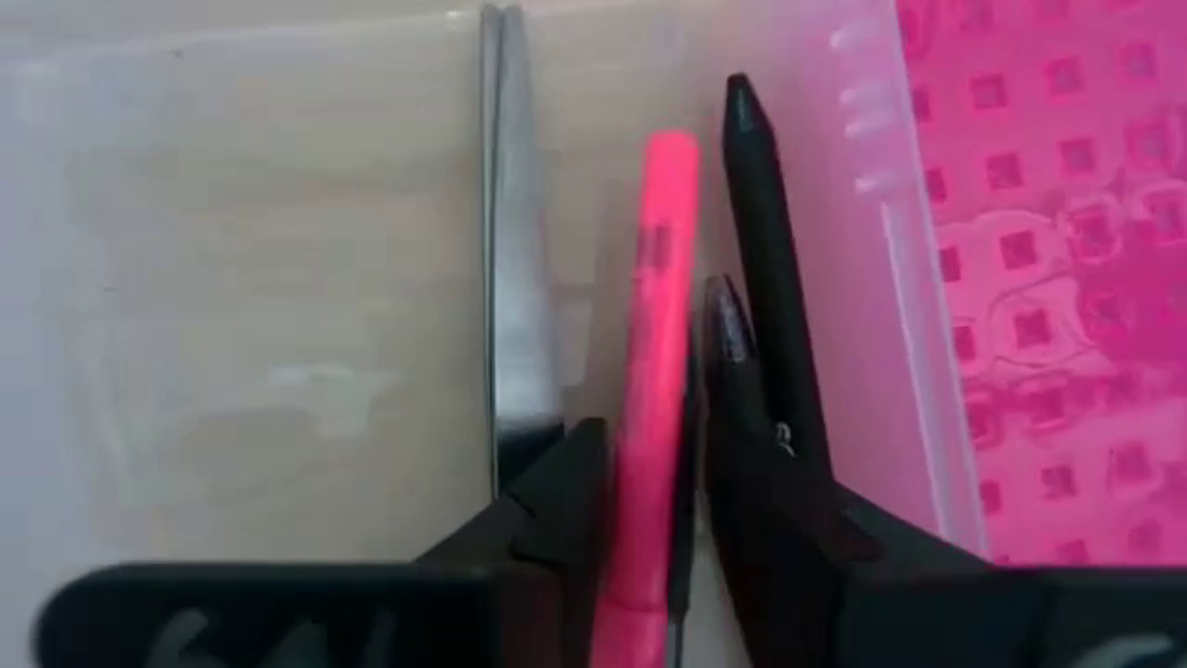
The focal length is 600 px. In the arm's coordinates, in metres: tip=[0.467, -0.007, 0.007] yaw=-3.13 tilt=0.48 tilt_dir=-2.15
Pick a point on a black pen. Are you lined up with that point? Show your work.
Black pen: at (765, 279)
Going straight down, the gripper lands at: (654, 438)
Error right in the picture ~ 0.013 m
Error up in the picture ~ 0.028 m
Picture right, in the arm's axes = (cos(yaw), sin(yaw)) = (cos(-3.13), sin(-3.13)) = (-1.000, -0.012)
Picture up, in the arm's axes = (-sin(yaw), cos(yaw)) = (0.012, -1.000)
Move = error right * picture right + error up * picture up = 0.013 * (-1.000, -0.012) + 0.028 * (0.012, -1.000) = (-0.013, -0.028) m
New position = tip + move = (0.467, -0.007) + (-0.013, -0.028) = (0.454, -0.035) m
Length of the move = sqrt((-0.013)**2 + (-0.028)**2) = 0.031 m
Lined up (within 0.02 m)? 0.031 >= 0.02, so no
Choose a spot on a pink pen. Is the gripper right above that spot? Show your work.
Pink pen: at (653, 318)
Going straight down, the gripper lands at: (654, 438)
Error right in the picture ~ -0.008 m
Error up in the picture ~ 0.020 m
Picture right, in the arm's axes = (cos(yaw), sin(yaw)) = (cos(-3.13), sin(-3.13)) = (-1.000, -0.012)
Picture up, in the arm's axes = (-sin(yaw), cos(yaw)) = (0.012, -1.000)
Move = error right * picture right + error up * picture up = -0.008 * (-1.000, -0.012) + 0.020 * (0.012, -1.000) = (0.008, -0.020) m
New position = tip + move = (0.467, -0.007) + (0.008, -0.020) = (0.475, -0.027) m
Length of the move = sqrt(0.008**2 + (-0.020)**2) = 0.022 m
Lined up (within 0.02 m)? 0.022 >= 0.02, so no
